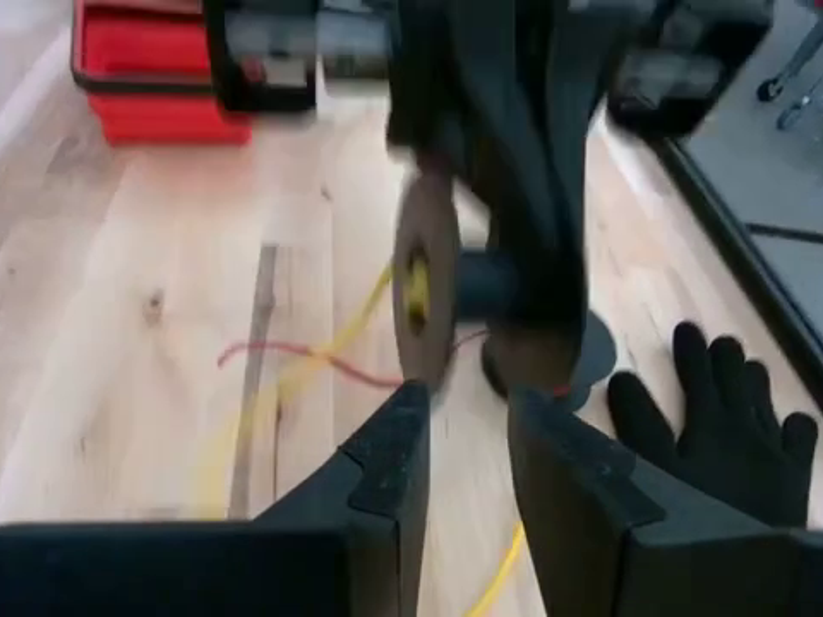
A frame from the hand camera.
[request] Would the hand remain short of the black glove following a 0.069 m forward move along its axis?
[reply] yep
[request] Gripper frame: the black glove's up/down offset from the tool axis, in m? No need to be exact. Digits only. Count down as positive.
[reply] 0.12
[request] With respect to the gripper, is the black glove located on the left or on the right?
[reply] right
